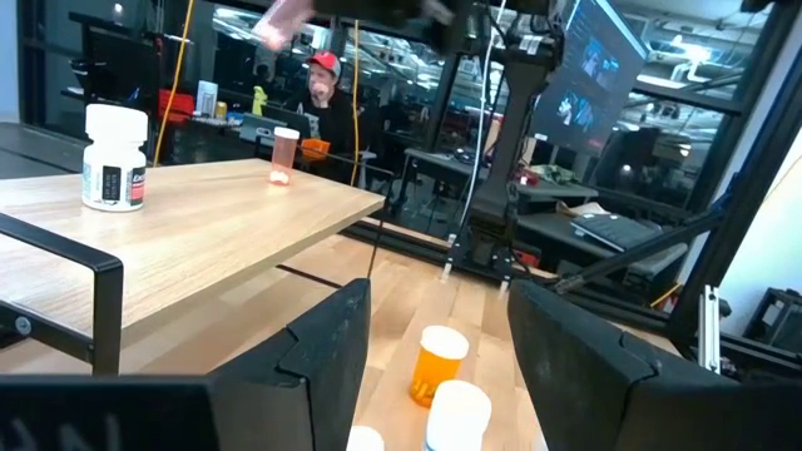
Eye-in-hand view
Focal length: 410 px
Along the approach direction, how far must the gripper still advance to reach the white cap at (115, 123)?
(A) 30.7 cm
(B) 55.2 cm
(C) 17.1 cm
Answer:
(C)
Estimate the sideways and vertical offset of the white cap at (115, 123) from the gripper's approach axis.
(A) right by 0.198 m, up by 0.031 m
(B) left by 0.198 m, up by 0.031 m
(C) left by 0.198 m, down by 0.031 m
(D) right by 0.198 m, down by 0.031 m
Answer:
(B)
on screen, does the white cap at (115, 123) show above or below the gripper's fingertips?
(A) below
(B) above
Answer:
(B)
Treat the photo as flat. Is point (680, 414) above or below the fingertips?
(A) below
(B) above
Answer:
(A)
